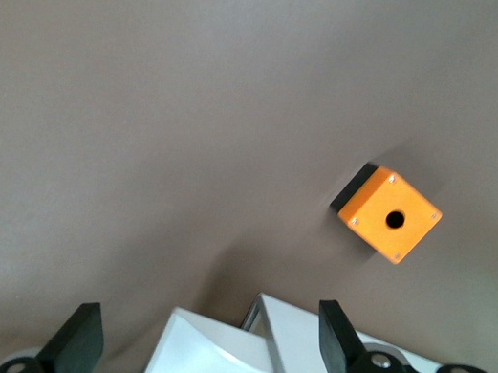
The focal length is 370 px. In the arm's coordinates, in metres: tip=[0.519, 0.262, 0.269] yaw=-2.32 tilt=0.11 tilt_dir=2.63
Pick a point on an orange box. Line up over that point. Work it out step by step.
Orange box: pixel (390, 215)
Where the gripper would land: (216, 174)
Error right in the image ~ 0.186 m
Error up in the image ~ -0.039 m
Image right, in the arm's axes = (cos(yaw), sin(yaw)) = (cos(-2.32), sin(-2.32)) = (-0.681, -0.732)
Image up, in the arm's axes = (-sin(yaw), cos(yaw)) = (0.732, -0.681)
Move = error right * image right + error up * image up = 0.186 * (-0.681, -0.732) + (-0.039) * (0.732, -0.681) = (-0.155, -0.110) m
Goal = tip + move = (0.519, 0.262) + (-0.155, -0.110) = (0.364, 0.152) m
Distance to move = sqrt((-0.155)**2 + (-0.110)**2) = 0.190 m
Lined up already (within 0.02 m)? 0.190 >= 0.02, so no
